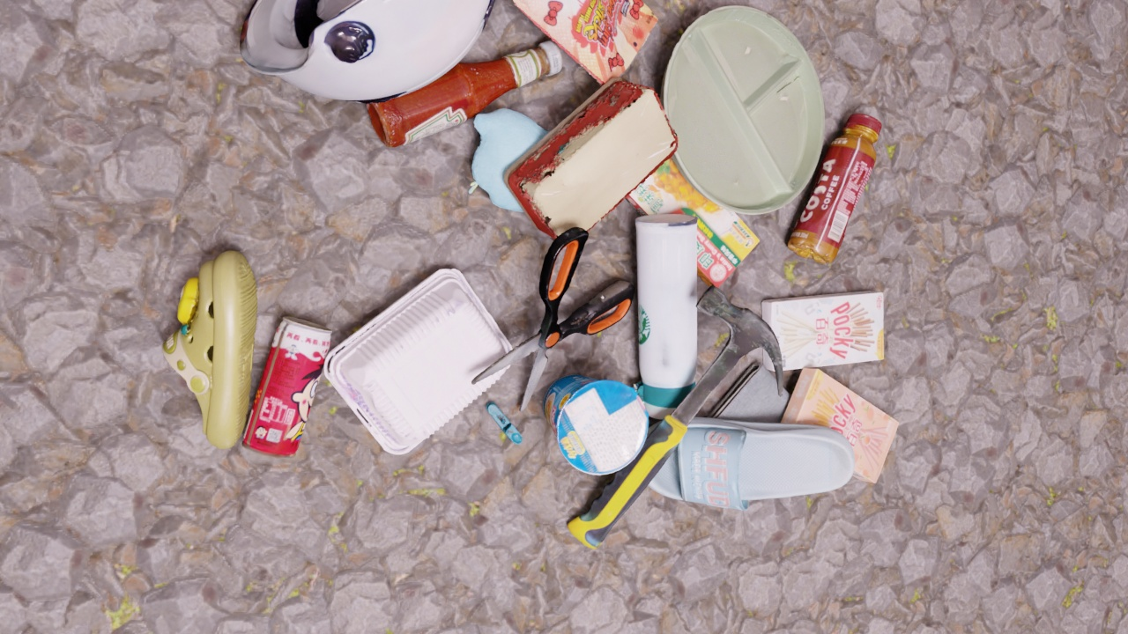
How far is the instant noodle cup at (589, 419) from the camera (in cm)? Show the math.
Edge pixels: (544, 411), (647, 411)
Physical span ≈ 11.0 cm
Apparent span = 647 - 544 = 103 px
Focal length ≈ 810 px
Depth = focal length · physical span / apparent span = 810 · 11.0 / 103 = 86.5 cm
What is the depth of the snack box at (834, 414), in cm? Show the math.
Edge pixels: (791, 393), (886, 456)
Physical span ≈ 13.8 cm
Apparent span = √((886 - 791)² + (456 - 393)²) = 114 px
Depth = focal length · physical span / apparent span = 810 · 13.8 / 114 = 98.1 cm
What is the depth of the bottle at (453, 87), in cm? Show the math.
Edge pixels: (375, 131), (559, 49)
Physical span ≈ 20.5 cm
Apparent span = √((559 - 375)² + (131 - 49)²) = 201 px
Depth = focal length · physical span / apparent span = 810 · 20.5 / 201 = 82.6 cm
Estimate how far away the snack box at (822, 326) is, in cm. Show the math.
Edge pixels: (762, 317), (884, 306)
Physical span ≈ 15.0 cm
Apparent span = √((884 - 762)² + (317 - 306)²) = 122 px
Depth = focal length · physical span / apparent span = 810 · 15.0 / 122 = 99.6 cm
